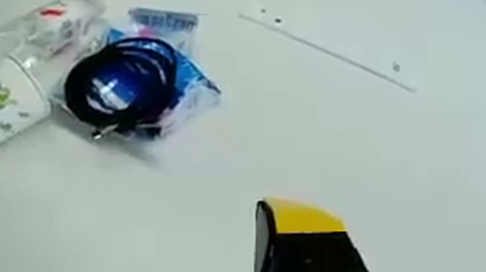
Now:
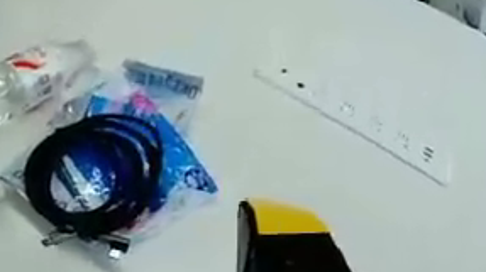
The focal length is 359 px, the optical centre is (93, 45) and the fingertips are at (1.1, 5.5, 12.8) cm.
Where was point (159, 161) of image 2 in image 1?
[173, 71]
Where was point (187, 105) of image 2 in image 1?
[185, 37]
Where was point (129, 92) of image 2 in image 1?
[137, 29]
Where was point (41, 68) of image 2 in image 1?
[64, 14]
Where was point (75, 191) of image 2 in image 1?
[109, 98]
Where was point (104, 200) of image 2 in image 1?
[134, 100]
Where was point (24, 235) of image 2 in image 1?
[67, 141]
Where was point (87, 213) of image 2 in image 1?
[123, 111]
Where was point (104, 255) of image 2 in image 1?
[139, 144]
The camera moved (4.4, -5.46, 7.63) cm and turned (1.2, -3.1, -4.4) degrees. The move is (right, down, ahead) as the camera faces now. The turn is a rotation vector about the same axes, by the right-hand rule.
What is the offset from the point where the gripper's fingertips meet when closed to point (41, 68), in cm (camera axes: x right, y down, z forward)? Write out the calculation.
Match in image 1: (64, 14)
Lens distortion: small
Without the rotation = (64, 14) rotated by (-1.2, 3.1, 4.4) degrees = (86, 20)
Shift in y = 20 - 68 = -48 px
Pixels from centre = 20 - 45 = -25 px
Depth = (focal length * move down - pixels from centre * move ahead) / shift = (359 * (-5.46) - (-25) * 7.63) / (-48) = (-1960.14 - (-190.75)) / (-48) = -1769.39 / (-48) = 36.9 cm
Right of the camera = (x - centre x) * depth / focal length = (41 - 93) * 36.9 / 359 = -5.3 cm
Down from the camera = (y - centre y) * depth / focal length = (68 - 45) * 36.9 / 359 = 2.4 cm
Offset = (right, down, depth) - fingertips = (-5.3, 2.4, 36.9) - (1.1, 5.5, 12.8) = (-6.4, -3.1, 24.1) cm
Is that point where the fingertips would close? no
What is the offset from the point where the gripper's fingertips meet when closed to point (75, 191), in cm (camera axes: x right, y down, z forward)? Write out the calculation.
Match in image 1: (109, 98)
Lens distortion: too large to triangulate
Estimated depth ~ 27.5 cm
Right of the camera ~ -1.5 cm
Down from the camera ~ 12.0 cm
Offset = (right, down, depth) - fingertips = (-1.5, 12.0, 27.5) - (1.1, 5.5, 12.8) = (-2.6, 6.5, 14.7) cm
Is that point where the fingertips would close? no
